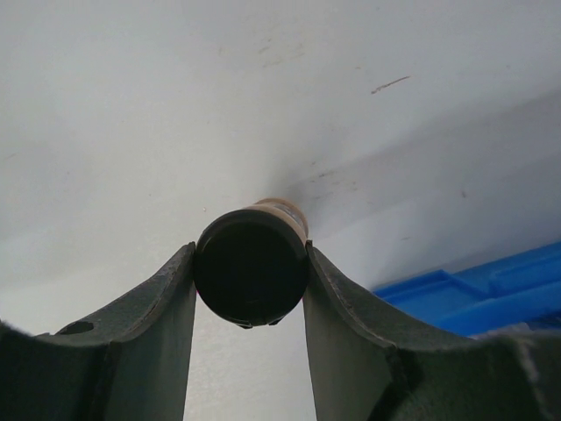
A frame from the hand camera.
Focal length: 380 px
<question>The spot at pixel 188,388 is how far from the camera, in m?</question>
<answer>0.262 meters</answer>
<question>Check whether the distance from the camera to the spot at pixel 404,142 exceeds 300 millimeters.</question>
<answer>no</answer>
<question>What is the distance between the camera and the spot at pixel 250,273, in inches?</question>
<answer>5.0 inches</answer>
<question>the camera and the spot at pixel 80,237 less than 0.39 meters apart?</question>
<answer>yes</answer>
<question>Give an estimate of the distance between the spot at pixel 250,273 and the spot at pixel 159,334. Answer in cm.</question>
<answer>5.0 centimeters</answer>
